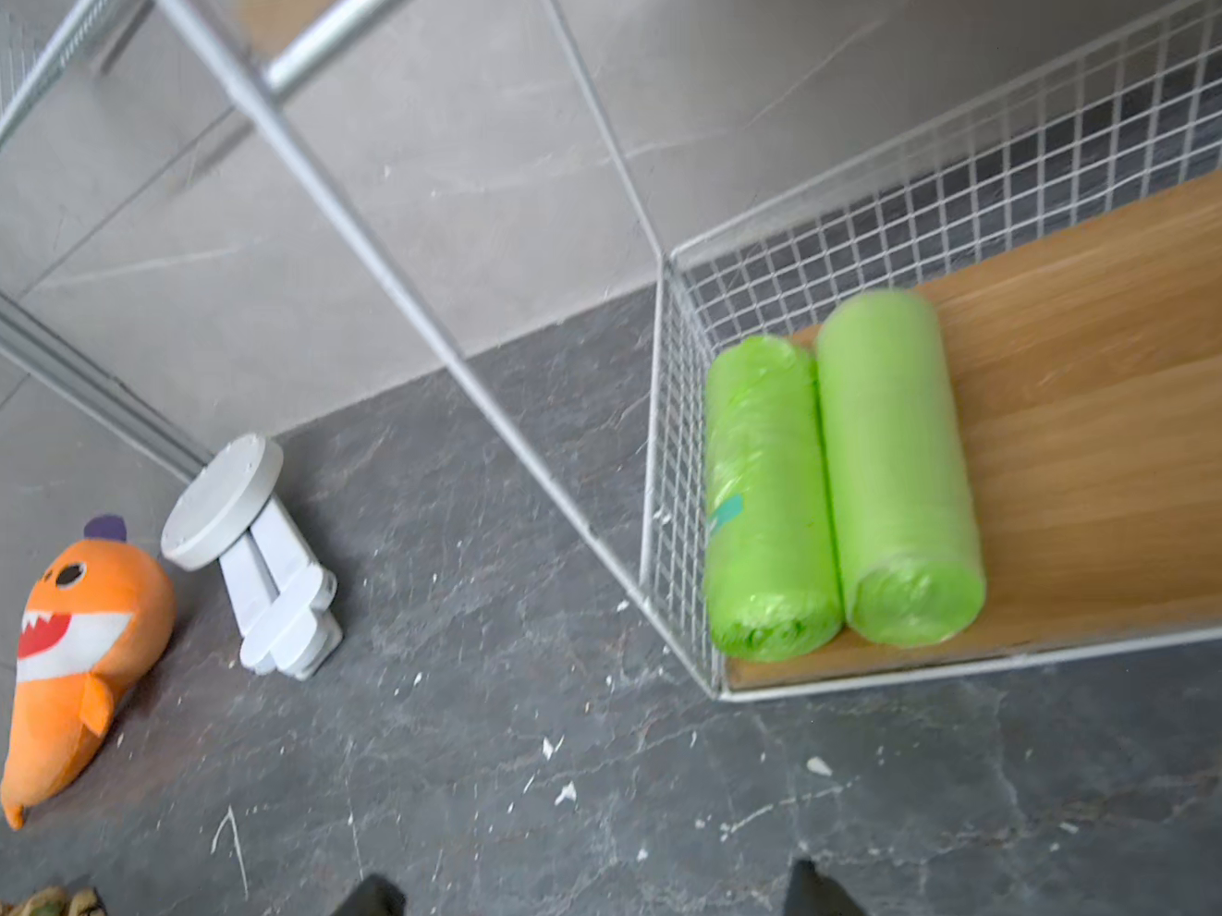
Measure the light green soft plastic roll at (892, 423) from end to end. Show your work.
True size ~ 13.6 cm
Edge pixels: (875, 292), (921, 644)
Size in pixels = sqrt((921 - 875)**2 + (644 - 292)**2) = 355 px
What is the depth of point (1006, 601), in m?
0.219
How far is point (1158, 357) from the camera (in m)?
0.233
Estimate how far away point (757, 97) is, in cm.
37.7
